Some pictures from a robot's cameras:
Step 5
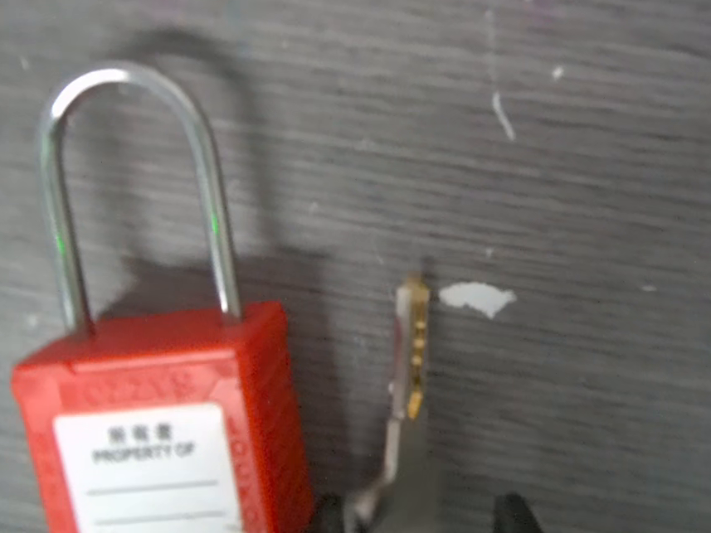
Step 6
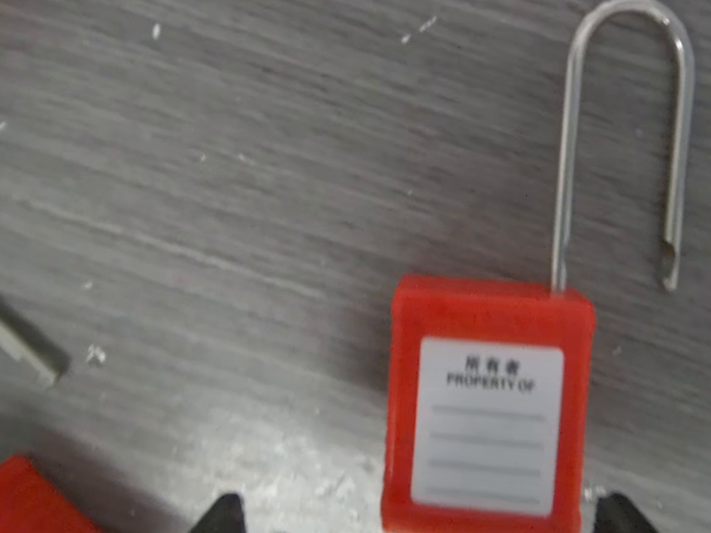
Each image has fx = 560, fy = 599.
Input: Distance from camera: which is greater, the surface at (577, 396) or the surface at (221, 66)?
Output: surface at (221, 66)
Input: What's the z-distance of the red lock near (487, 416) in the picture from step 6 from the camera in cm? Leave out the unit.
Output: 10.7
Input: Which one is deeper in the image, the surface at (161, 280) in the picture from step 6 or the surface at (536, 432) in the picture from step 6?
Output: surface at (161, 280) in the picture from step 6
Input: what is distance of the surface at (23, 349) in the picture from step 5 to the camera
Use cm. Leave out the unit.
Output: 11.9
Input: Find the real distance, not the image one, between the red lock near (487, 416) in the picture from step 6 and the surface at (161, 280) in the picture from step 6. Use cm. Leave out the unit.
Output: 7.8
